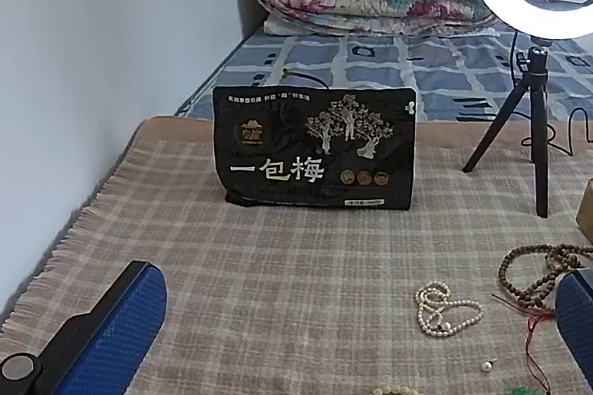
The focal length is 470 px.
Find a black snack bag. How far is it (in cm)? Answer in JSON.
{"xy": [305, 146], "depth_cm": 55.0}
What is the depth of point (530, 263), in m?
0.474
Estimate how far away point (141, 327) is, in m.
0.093
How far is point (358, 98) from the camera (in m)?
0.525
